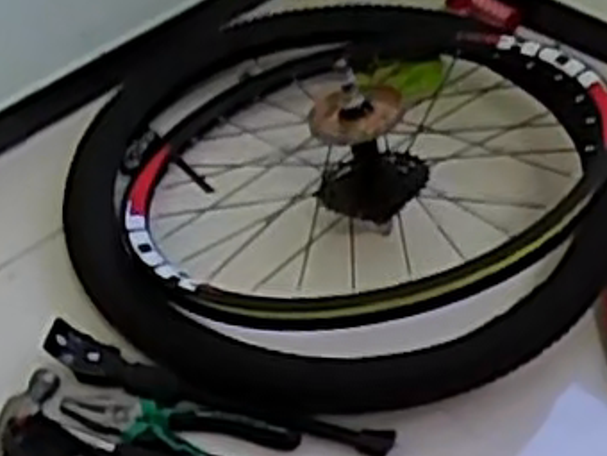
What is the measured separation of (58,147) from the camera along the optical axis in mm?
1102

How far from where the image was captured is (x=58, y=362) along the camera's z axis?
0.928 meters

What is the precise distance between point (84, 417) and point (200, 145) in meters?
0.318

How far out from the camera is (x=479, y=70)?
3.746 feet

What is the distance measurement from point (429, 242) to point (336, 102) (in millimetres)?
150

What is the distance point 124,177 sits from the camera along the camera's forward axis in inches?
44.06

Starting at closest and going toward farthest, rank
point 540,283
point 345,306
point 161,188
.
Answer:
point 345,306, point 540,283, point 161,188

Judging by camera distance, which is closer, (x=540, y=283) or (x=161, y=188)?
(x=540, y=283)

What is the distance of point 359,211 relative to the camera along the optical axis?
41.48 inches

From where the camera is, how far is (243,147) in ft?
3.627

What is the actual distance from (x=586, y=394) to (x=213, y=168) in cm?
40.5

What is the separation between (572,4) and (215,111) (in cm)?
42.0

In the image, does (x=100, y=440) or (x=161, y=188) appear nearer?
(x=100, y=440)

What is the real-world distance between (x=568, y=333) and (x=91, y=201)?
17.87 inches

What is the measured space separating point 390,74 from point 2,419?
1.806 ft

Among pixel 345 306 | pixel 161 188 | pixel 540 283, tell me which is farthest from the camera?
pixel 161 188

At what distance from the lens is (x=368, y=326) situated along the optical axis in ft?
2.879

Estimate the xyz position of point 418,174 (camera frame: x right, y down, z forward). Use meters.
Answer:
(0.106, -0.049, 1.053)

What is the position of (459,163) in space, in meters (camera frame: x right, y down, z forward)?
(0.140, -0.058, 1.027)

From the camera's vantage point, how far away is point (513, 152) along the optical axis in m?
1.016

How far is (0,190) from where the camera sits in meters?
1.066

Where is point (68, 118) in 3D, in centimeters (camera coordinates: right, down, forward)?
(-22.5, -10.5, 111.1)

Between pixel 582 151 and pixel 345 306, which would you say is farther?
pixel 582 151
